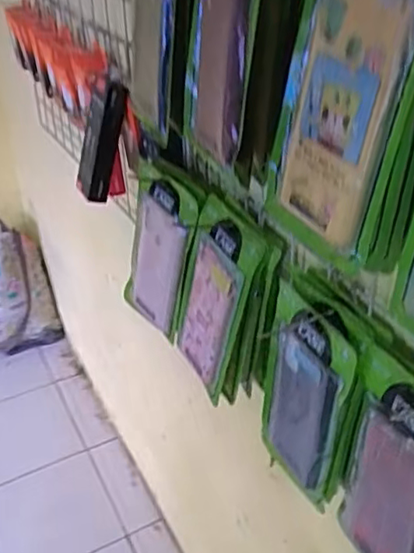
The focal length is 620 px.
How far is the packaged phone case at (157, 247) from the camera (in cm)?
74.2
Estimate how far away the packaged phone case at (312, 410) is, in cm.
58.0
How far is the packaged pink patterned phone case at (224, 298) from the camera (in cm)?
66.8
